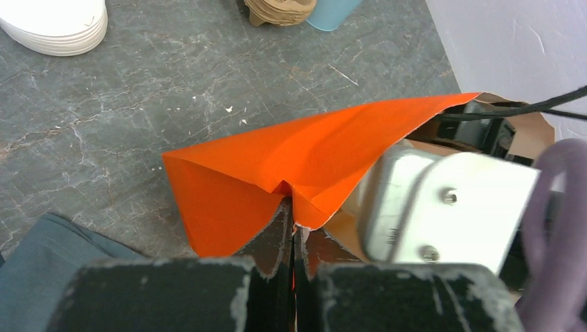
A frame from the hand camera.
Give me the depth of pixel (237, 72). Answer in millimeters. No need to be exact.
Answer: 418 mm
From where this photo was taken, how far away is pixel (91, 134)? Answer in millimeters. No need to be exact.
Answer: 310 mm
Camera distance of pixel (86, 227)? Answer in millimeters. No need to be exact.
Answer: 289 mm
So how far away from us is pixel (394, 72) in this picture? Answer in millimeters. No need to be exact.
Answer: 608 mm
